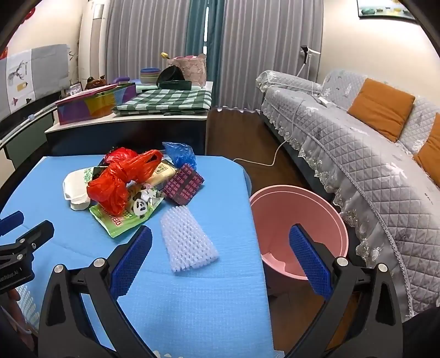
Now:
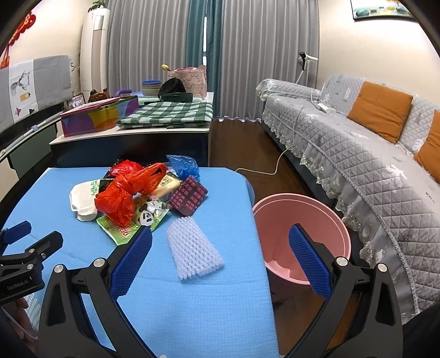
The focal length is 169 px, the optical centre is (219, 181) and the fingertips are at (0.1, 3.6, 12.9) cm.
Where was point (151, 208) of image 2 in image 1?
[145, 196]
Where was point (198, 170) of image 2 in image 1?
[194, 158]
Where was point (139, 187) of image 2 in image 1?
[133, 175]
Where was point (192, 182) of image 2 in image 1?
[187, 170]
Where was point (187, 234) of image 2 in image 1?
[181, 225]
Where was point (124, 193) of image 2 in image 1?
[118, 181]
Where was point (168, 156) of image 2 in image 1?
[164, 143]
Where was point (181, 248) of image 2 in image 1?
[174, 239]
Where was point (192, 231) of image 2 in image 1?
[186, 221]
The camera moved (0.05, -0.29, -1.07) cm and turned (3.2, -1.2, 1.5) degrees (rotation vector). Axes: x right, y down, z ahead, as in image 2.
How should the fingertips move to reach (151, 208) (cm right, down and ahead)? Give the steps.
Match in image 1: (145, 196)
Lens distortion: small
Corrected for the turn = (145, 196) rotated by (-3.2, 1.2, -1.5) degrees = (149, 207)
Parallax in x = 149 - 151 = -2 px, too small to triangulate
Depth ≈ 27.9 cm
Right of the camera ≈ -12.1 cm
Down from the camera ≈ 4.8 cm
Offset = (right, down, depth) - fingertips = (-12.1, 4.8, 27.9) - (0.1, 3.6, 12.9) = (-12.2, 1.2, 15.0) cm
If I closed now, would that point be between the fingertips? no
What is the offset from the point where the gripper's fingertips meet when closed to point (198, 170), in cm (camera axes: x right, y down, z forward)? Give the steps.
Match in image 1: (194, 158)
Lens distortion: small
Corrected for the turn = (194, 158) rotated by (-3.2, 1.2, -1.5) degrees = (197, 168)
Parallax in y = 168 - 170 = -2 px, too small to triangulate
Depth ≈ 34.8 cm
Right of the camera ≈ -4.5 cm
Down from the camera ≈ -2.1 cm
Offset = (right, down, depth) - fingertips = (-4.5, -2.1, 34.8) - (0.1, 3.6, 12.9) = (-4.6, -5.7, 21.9) cm
If I closed now, would that point be between the fingertips? no
